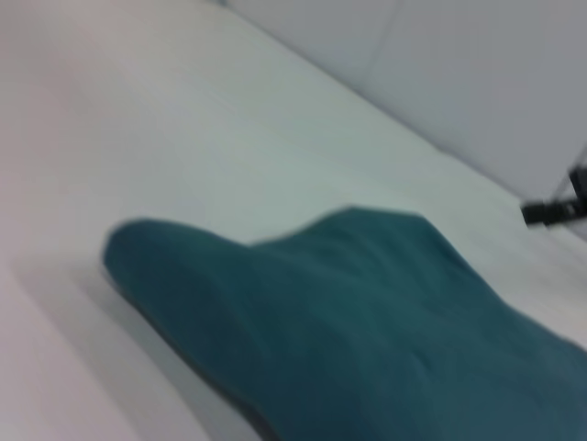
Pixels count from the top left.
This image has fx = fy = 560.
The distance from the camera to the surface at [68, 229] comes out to 0.346 m.
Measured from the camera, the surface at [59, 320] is 0.280 m away.
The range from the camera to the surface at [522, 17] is 0.840 m.
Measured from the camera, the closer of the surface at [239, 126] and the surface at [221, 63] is the surface at [239, 126].
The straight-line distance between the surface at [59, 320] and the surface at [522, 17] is 0.809 m.
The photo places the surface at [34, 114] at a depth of 0.453 m.
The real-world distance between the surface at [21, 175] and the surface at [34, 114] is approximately 0.099 m.
